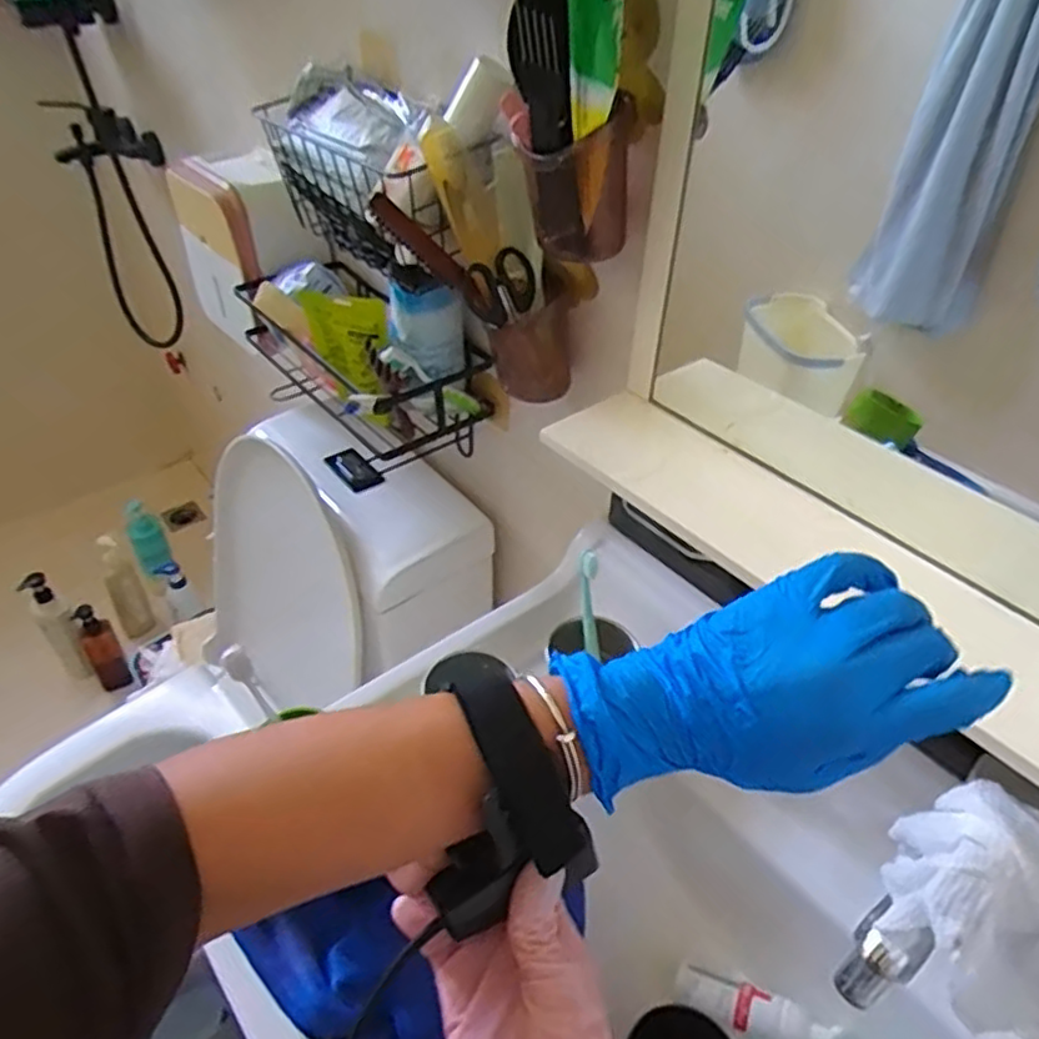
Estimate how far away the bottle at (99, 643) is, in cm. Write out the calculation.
Edge pixels: (81, 605), (120, 689)
Actual size ≈ 19.6 cm
Size in pixels = sqrt((120 - 81)^2 + (689 - 605)^2) = 93 px
Focal length ≈ 760 px
Distance = focal length * actual size / size in pixels = 760 * 19.6 / 93 = 160.2 cm
